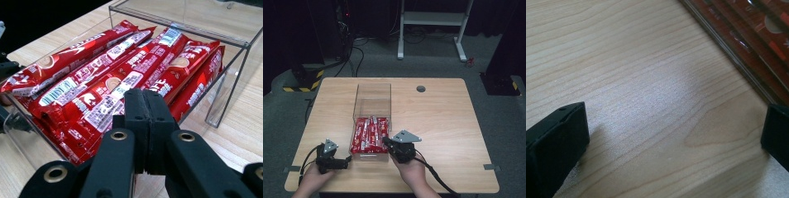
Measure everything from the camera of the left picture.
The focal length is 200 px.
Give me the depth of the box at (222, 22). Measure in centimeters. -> 33.8 cm.
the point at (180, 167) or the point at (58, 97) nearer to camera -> The point at (180, 167).
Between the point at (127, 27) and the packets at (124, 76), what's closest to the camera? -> The packets at (124, 76).
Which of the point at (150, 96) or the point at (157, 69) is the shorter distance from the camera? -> The point at (150, 96).
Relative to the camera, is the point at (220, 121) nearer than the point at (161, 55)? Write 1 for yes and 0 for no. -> 0
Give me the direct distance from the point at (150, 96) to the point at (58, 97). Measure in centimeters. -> 8.4 cm.
